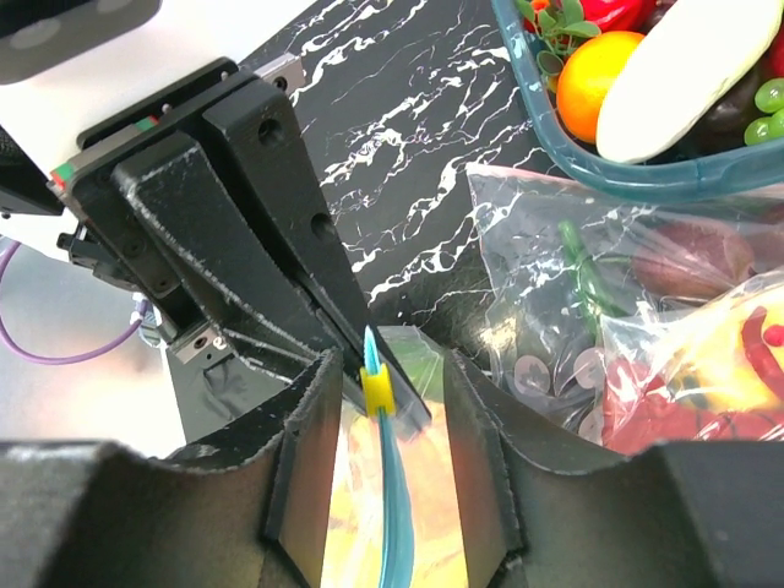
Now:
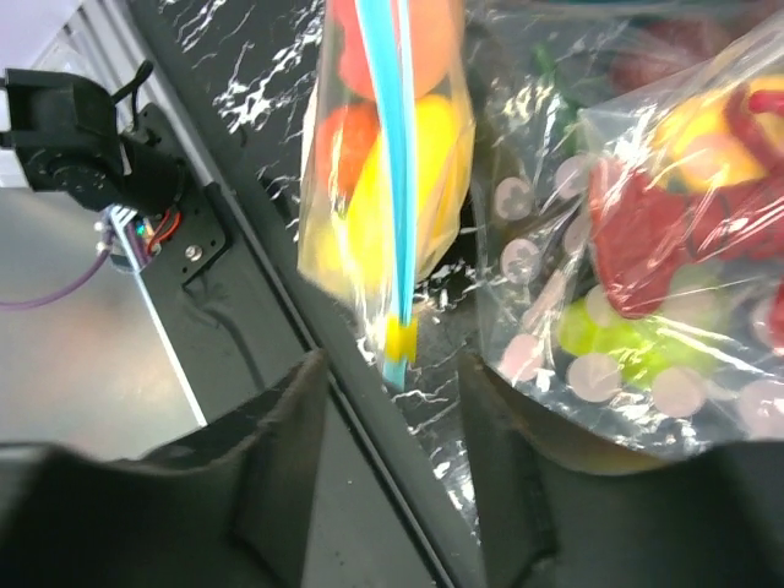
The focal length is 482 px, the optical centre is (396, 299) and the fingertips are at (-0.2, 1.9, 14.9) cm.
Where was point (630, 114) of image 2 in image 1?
[648, 329]
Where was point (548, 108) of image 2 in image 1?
[571, 291]
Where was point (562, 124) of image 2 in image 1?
[586, 308]
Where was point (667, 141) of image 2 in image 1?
[682, 357]
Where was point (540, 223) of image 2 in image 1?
[557, 407]
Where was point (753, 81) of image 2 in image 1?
[771, 313]
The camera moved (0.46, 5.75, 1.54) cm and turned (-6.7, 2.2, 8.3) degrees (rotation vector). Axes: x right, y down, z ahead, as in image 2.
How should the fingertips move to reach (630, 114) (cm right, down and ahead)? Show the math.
In image 1: (648, 329)
Lens distortion: small
Corrected for the turn = (648, 329) rotated by (6.7, -2.2, -8.3) degrees = (623, 238)
Disparity in y = 238 - 114 = 124 px
Pixels from centre = 238 - 299 = -61 px
Depth = (focal length * move down - pixels from centre * move ahead) / disparity = (482 * 5.75 - (-61) * 1.54) / 124 = (2771.5 - (-93.94)) / 124 = 2865.44 / 124 = 23.1 cm
Right of the camera ~ 11.3 cm
Down from the camera ~ -9.0 cm
From the fingertips = (right, down, depth) - fingertips = (11.3, -9.0, 23.1) - (-0.2, 1.9, 14.9) = (11.5, -10.9, 8.2) cm
Between the fingers? no
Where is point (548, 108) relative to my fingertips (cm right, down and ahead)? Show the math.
In image 1: (571, 291)
Lens distortion: small
Corrected for the turn = (571, 291) rotated by (6.7, -2.2, -8.3) degrees = (545, 211)
Disparity in y = 211 - 108 = 103 px
Pixels from centre = 211 - 299 = -88 px
Depth = (focal length * move down - pixels from centre * move ahead) / disparity = (482 * 5.75 - (-88) * 1.54) / 103 = (2771.5 - (-135.52)) / 103 = 2907.02 / 103 = 28.2 cm
Right of the camera = (x - centre x) * depth / focal length = (548 - 396) * 28.2 / 482 = 8.9 cm
Down from the camera = (y - centre y) * depth / focal length = (108 - 299) * 28.2 / 482 = -11.2 cm
From the fingertips = (right, down, depth) - fingertips = (8.9, -11.2, 28.2) - (-0.2, 1.9, 14.9) = (9.1, -13.1, 13.3) cm
Between the fingers? no
